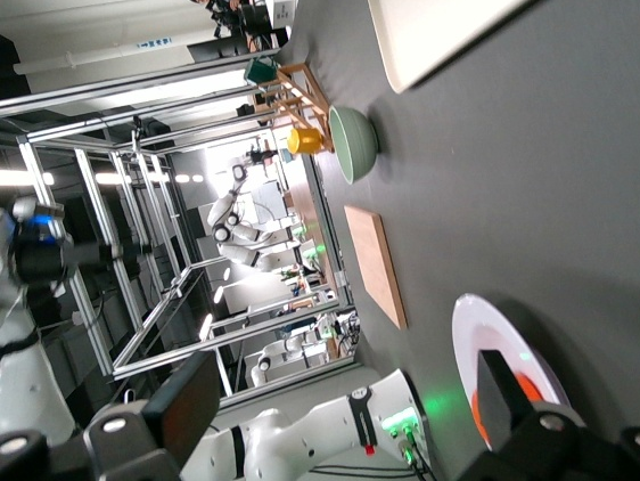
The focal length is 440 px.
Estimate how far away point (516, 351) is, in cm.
40.0
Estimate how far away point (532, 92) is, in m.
0.304
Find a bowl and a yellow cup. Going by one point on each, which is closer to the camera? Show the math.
Bowl: pixel (353, 132), depth ≈ 69.8 cm
Yellow cup: pixel (304, 139), depth ≈ 110.6 cm
Depths: 69.8 < 110.6
Answer: bowl
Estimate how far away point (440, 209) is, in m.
0.534
